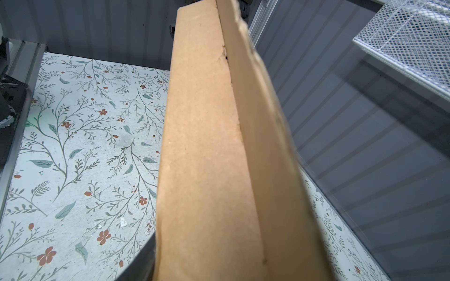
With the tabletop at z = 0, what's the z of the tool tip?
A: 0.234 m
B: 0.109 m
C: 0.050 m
A
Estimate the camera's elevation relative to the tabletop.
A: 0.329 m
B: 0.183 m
A
